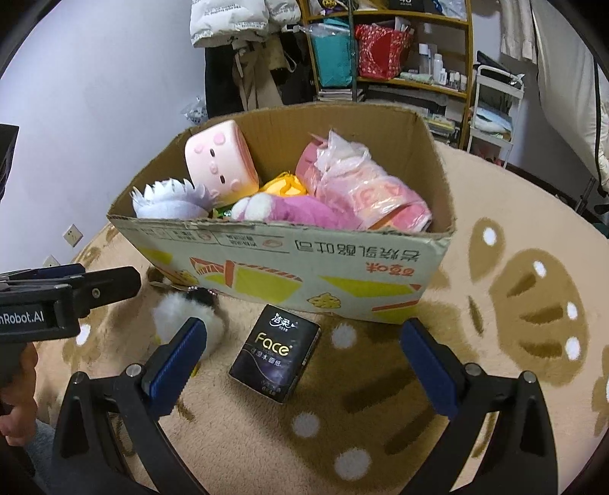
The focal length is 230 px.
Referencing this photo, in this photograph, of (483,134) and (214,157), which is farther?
(483,134)

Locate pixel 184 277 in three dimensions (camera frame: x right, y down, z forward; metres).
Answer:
(-0.111, 0.023, 0.199)

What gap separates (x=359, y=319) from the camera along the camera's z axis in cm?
17.4

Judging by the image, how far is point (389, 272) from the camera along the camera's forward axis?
0.364ft

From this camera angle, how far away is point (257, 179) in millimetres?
215

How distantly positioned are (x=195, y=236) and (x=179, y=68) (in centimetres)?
128.3

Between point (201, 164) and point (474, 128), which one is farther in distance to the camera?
point (474, 128)

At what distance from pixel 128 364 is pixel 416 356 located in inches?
10.25

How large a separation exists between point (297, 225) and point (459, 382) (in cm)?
8.8

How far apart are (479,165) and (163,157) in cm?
45.4

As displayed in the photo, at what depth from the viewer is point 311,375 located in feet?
0.525

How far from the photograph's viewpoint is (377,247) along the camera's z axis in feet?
0.316

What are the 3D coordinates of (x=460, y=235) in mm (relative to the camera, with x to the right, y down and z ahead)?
(167, -18, 209)

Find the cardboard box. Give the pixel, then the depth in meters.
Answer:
[304,267], 0.126 meters

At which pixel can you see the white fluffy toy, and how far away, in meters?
(178, 311), 0.166 meters

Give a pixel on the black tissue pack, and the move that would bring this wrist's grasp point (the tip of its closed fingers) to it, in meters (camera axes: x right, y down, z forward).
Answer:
(276,352), offset (-0.020, 0.034, 0.027)

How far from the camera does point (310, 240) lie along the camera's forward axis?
0.103 metres

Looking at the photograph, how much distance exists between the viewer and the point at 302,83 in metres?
0.959

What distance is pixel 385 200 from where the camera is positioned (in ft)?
0.420

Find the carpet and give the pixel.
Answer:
[513, 304]

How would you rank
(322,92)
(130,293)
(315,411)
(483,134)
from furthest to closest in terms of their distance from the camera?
(322,92) → (483,134) → (315,411) → (130,293)
